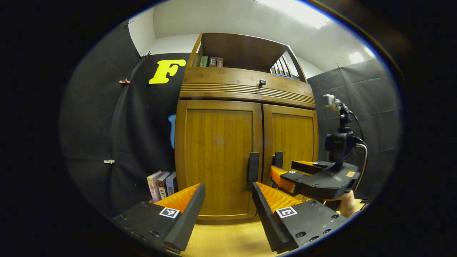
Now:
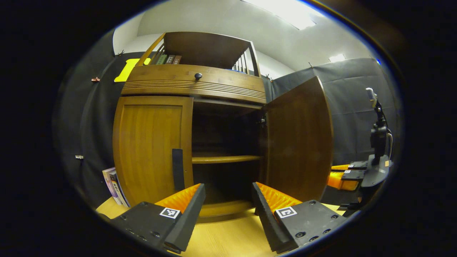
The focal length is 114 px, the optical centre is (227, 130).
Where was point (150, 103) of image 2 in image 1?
[218, 108]
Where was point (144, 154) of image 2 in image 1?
[215, 159]
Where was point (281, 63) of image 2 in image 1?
[309, 63]
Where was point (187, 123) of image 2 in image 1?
[259, 128]
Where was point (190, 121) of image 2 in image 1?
[261, 126]
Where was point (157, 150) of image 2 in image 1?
[229, 154]
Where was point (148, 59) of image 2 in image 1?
[183, 61]
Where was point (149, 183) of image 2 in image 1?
[215, 188]
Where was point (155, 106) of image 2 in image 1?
[224, 111]
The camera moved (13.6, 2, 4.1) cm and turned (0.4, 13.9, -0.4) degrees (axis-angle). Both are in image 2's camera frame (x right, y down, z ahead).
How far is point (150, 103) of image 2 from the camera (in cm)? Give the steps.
In image 1: (218, 108)
Lens distortion: too large to triangulate
Estimated depth ≈ 29.8 cm
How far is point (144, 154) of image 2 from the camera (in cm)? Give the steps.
In image 1: (215, 159)
Lens distortion: too large to triangulate
Estimated depth ≈ 27.7 cm
